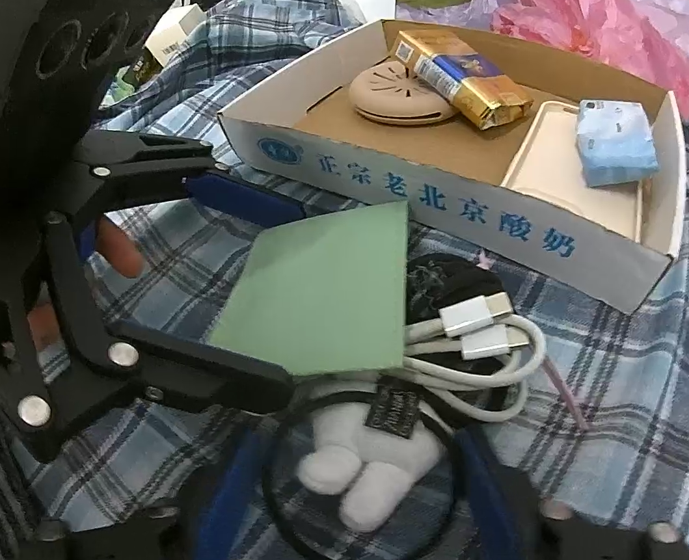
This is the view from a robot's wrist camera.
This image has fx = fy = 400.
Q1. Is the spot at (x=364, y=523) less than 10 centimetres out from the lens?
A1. Yes

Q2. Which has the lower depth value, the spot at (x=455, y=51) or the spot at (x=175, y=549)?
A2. spot at (x=175, y=549)

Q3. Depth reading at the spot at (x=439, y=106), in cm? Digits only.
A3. 22.3

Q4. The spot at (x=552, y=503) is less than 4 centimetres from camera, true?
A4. No

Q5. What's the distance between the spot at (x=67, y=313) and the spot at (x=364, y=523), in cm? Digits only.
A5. 9.1

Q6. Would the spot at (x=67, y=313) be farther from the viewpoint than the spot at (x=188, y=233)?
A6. No

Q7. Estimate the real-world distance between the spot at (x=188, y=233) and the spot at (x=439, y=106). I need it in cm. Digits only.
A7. 16.4

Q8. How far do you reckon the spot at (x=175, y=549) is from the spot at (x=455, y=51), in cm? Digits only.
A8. 27.7

